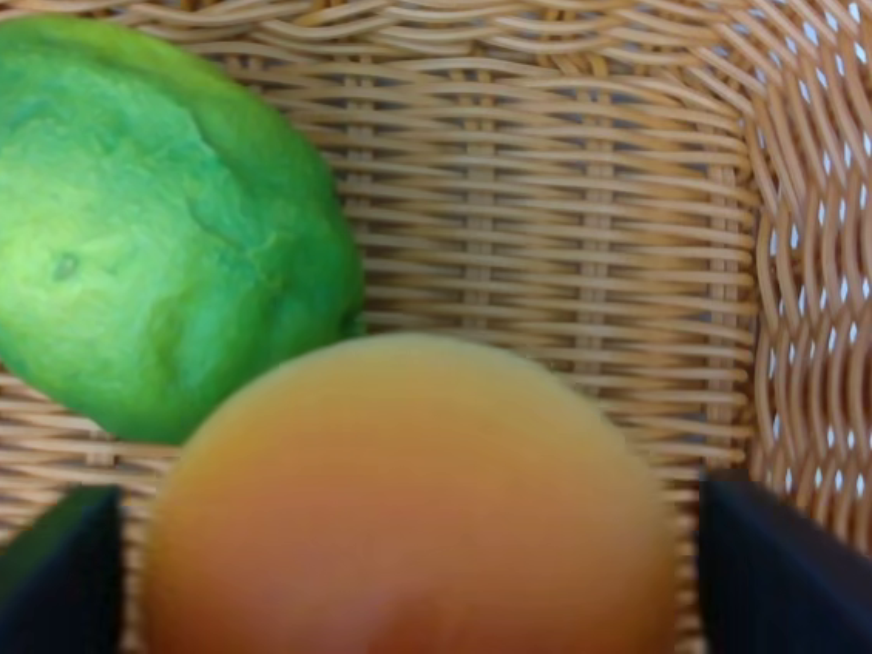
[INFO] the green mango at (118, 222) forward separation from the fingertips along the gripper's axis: 26 mm
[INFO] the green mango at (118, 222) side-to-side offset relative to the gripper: 41 mm to the left
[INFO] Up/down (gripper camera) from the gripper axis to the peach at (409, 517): up
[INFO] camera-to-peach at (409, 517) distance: 89 mm
